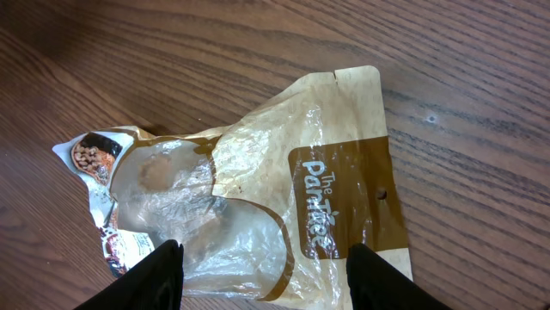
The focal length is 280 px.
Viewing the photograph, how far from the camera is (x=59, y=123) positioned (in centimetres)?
25.5

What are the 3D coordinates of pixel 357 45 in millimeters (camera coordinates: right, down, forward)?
(53, -68, 173)

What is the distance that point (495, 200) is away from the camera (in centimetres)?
15.6

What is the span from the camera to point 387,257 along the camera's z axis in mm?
173

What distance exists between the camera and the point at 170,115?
0.715ft

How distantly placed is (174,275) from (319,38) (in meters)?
0.16

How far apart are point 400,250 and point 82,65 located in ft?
0.95

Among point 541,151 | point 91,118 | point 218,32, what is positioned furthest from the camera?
point 91,118

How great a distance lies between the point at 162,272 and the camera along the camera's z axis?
7.7 cm

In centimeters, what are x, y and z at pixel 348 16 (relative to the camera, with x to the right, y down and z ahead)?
(4.7, -8.6, 17.3)

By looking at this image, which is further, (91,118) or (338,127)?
(91,118)

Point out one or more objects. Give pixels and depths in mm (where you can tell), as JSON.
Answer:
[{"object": "crumpled pouch", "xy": [284, 172]}, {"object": "wooden table", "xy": [481, 77], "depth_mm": 154}]

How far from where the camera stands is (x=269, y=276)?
6.81 inches

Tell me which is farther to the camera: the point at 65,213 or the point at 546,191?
the point at 65,213

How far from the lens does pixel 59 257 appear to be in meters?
0.27

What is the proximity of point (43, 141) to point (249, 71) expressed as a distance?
0.22m

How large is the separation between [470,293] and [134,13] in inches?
12.01

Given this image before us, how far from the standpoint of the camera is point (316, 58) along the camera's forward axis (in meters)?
0.18
